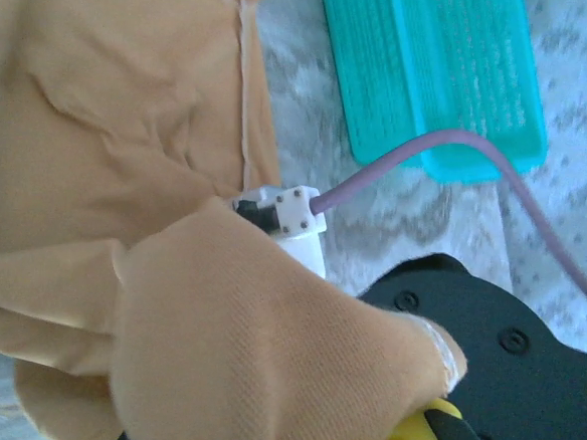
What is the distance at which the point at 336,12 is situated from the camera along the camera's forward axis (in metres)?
0.382

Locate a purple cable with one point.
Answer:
[436,140]

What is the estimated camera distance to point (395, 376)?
61 mm

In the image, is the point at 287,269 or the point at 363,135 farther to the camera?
the point at 363,135

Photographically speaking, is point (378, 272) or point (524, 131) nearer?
point (378, 272)

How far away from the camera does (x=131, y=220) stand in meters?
0.268

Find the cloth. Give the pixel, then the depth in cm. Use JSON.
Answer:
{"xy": [118, 130], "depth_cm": 26.9}

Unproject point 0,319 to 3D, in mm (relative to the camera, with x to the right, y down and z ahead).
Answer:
(-155, 53, 205)

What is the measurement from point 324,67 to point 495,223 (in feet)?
1.189

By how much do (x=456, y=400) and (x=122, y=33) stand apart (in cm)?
30.1

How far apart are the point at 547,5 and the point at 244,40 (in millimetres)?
494

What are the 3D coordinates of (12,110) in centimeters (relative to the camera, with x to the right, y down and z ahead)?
(-16.8, -6.6, 23.3)

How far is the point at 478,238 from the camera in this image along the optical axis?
0.549 meters

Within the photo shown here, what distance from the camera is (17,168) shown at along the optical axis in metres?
0.232

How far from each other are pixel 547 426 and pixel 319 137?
0.326 metres

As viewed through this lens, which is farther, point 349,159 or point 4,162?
point 349,159

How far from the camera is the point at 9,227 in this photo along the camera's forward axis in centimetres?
22.6

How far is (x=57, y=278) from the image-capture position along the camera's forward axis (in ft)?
0.681

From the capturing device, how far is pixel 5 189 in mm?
227
